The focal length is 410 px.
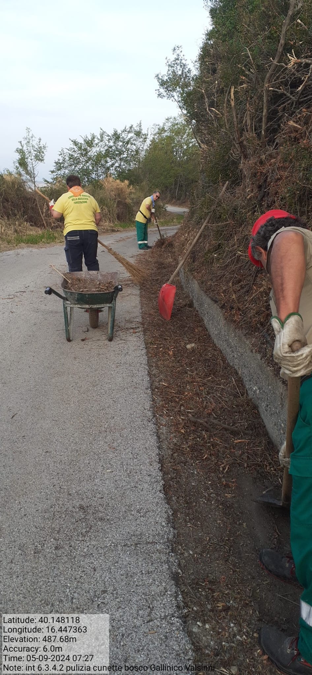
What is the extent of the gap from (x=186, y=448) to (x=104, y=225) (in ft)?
67.9

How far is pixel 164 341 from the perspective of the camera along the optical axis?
19.4ft

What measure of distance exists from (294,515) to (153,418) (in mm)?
2188

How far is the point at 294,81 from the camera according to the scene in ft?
20.0

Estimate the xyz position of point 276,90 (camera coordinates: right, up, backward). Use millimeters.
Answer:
(1676, 3447, -5738)

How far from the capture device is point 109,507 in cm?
278

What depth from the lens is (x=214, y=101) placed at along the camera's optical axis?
390 inches

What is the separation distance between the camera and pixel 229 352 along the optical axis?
4.94m

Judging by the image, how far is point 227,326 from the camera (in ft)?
16.4

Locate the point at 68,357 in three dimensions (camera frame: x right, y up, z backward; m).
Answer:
(-1.15, -0.26, -5.41)

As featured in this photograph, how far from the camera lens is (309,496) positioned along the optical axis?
1750 millimetres

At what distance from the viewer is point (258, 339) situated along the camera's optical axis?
412cm

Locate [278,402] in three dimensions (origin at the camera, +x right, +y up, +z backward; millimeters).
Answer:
(1004, -534, -3371)

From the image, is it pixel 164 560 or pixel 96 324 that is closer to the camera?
pixel 164 560

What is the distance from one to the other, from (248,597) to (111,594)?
73 cm

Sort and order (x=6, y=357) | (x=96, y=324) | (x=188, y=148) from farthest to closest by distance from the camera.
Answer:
(x=188, y=148)
(x=96, y=324)
(x=6, y=357)

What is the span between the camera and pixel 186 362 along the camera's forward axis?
5.16 meters

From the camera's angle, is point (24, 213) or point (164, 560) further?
point (24, 213)

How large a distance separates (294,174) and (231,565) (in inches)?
159

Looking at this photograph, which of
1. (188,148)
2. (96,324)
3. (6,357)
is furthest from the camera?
(188,148)

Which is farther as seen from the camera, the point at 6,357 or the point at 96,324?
the point at 96,324

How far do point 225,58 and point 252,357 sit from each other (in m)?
7.11

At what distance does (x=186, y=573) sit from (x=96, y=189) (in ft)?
90.6
